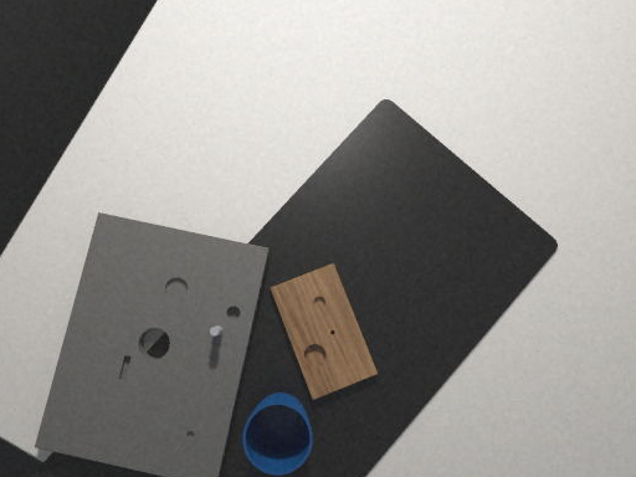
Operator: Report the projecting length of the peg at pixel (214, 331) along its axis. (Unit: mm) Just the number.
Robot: 26
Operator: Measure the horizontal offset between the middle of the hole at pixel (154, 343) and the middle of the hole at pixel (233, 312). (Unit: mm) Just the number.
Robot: 77
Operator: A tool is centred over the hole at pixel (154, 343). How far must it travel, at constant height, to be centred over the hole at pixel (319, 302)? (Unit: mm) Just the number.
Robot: 155
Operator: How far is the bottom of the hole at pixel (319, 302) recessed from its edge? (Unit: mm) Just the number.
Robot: 4
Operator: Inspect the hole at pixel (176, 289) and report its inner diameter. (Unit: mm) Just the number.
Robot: 21
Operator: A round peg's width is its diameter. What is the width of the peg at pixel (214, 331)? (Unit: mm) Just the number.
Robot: 8
